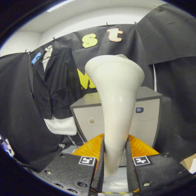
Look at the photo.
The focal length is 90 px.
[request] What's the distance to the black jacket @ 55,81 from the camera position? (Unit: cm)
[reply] The camera is 60.1cm from the black jacket @ 55,81.
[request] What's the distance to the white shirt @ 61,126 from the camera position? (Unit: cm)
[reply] The camera is 64.5cm from the white shirt @ 61,126.
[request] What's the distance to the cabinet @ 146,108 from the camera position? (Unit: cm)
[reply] The camera is 43.6cm from the cabinet @ 146,108.
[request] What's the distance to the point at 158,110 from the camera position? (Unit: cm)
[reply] The camera is 42.2cm from the point at 158,110.
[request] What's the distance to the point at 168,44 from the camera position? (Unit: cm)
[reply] The camera is 40.5cm from the point at 168,44.
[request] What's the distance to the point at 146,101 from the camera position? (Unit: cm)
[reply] The camera is 42.3cm from the point at 146,101.
